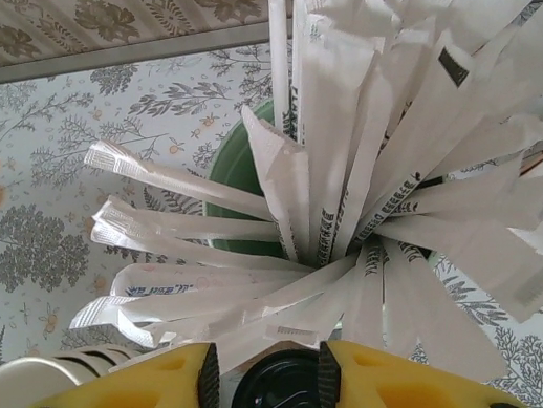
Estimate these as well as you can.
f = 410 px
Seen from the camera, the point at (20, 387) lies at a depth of 19 cm.
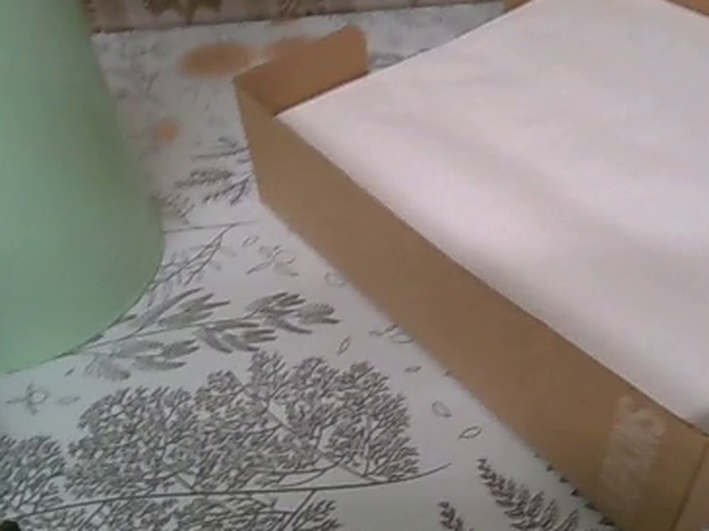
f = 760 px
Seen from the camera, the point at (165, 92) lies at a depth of 39 cm.
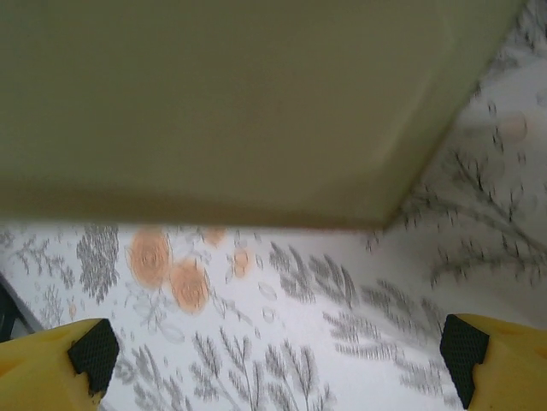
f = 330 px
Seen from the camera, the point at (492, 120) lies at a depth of 12 cm.
